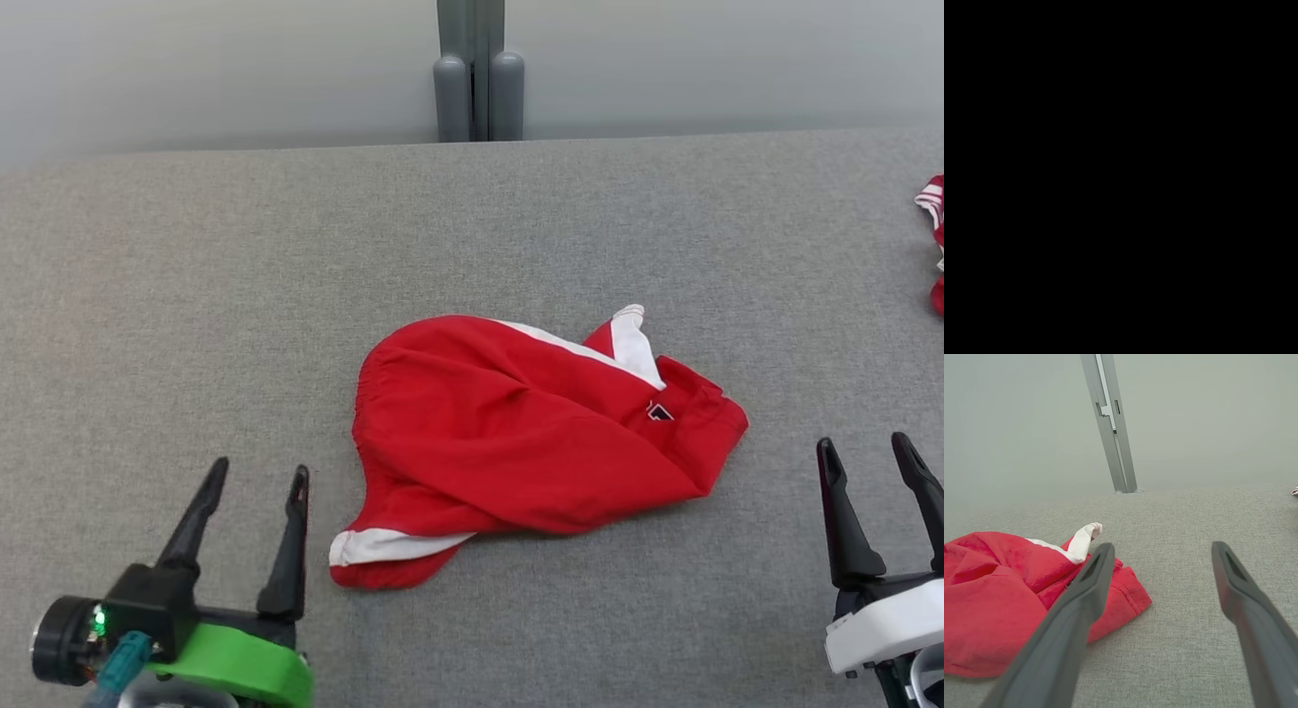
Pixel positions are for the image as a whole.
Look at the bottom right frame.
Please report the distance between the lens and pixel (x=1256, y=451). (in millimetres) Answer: Its depth is about 636 mm.
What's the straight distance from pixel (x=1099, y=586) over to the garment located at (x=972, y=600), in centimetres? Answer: approx 16.8 cm
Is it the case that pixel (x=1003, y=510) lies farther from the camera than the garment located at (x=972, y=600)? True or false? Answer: True.
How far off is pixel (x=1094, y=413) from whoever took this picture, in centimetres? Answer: Depth: 69.5 cm.
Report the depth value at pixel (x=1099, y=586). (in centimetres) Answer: It's roughly 8.8 cm from the lens.
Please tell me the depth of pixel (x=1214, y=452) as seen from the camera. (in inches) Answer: 26.3 in.
